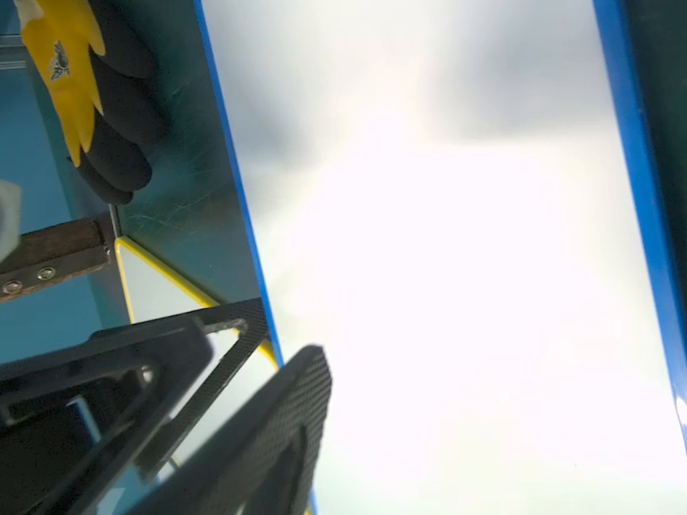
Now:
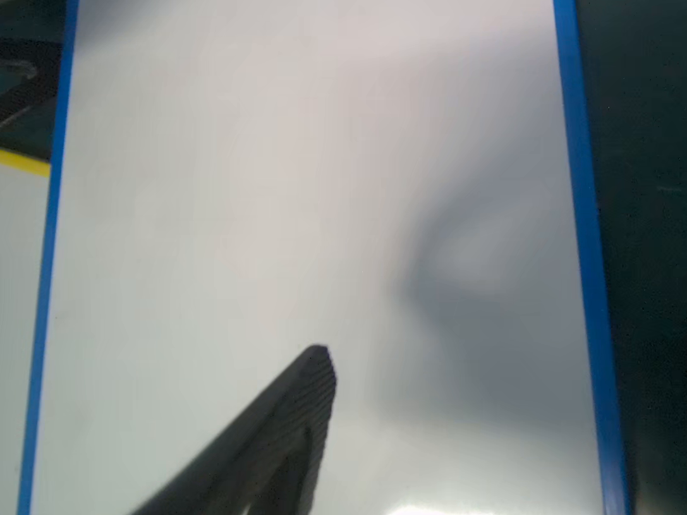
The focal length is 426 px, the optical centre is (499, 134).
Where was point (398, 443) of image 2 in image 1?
out of view
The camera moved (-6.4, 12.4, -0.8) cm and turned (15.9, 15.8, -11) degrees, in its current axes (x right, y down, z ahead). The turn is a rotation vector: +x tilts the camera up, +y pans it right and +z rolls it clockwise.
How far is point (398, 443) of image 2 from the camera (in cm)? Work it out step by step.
In image 1: out of view, so can't triangulate
Estimated depth ≈ 11.8 cm
